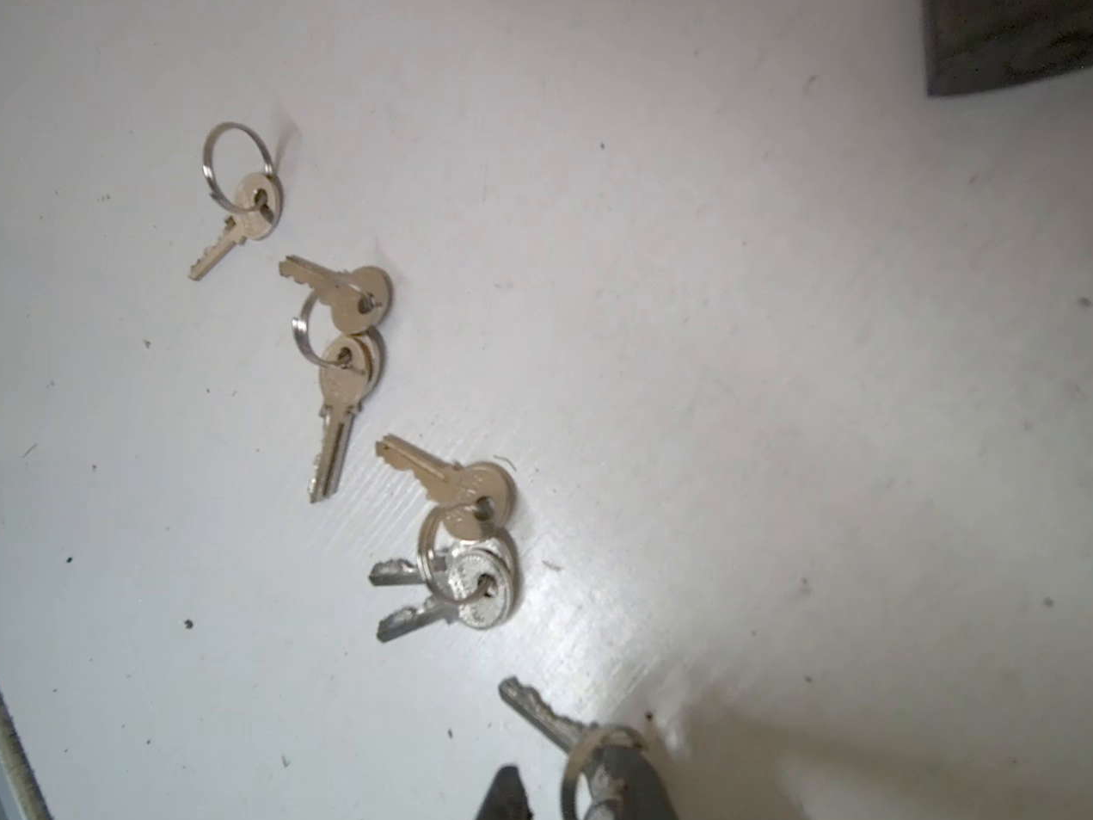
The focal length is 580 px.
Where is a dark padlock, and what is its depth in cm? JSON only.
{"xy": [1022, 23], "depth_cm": 8.3}
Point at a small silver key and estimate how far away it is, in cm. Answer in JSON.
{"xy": [345, 382], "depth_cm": 14.3}
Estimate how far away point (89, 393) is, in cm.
19.1
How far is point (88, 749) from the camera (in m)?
0.185
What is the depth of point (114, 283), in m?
0.188
